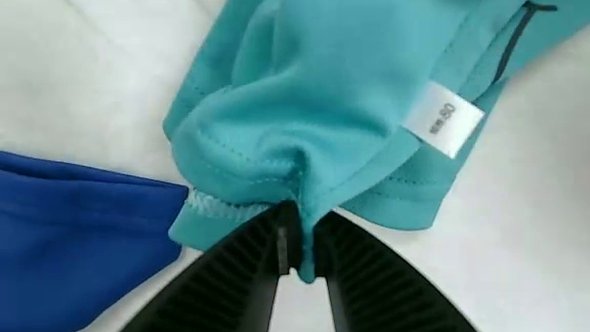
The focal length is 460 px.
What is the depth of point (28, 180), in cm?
17.0
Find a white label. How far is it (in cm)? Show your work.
Pixel: (456, 120)
Endpoints: (428, 144), (458, 96)
Size in the image = sqrt((458 - 428)^2 + (144 - 96)^2) = 57 px
Physical size ≈ 1.6 cm
Distance from the camera = focal length * physical size / size in the image = 460 * 1.6 / 57 = 12.9 cm
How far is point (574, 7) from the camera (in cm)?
13.8
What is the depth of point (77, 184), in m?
0.17
